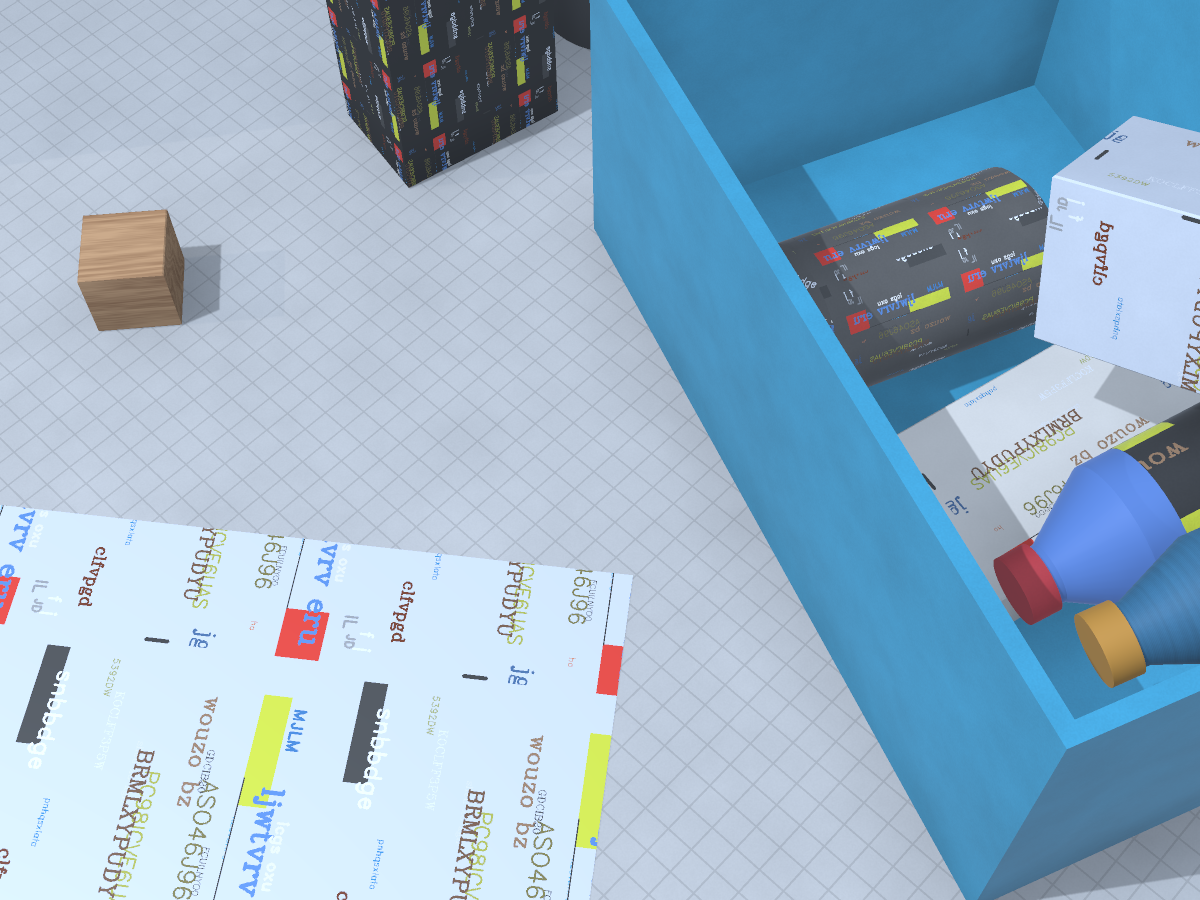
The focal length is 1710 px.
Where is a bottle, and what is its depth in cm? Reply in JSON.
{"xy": [1109, 522], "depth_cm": 66.3}
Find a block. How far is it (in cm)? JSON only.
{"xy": [131, 270], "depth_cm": 80.2}
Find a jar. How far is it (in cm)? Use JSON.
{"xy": [927, 272], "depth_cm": 75.4}
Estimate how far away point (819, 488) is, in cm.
67.4
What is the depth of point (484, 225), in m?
0.87
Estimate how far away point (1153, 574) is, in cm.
63.3
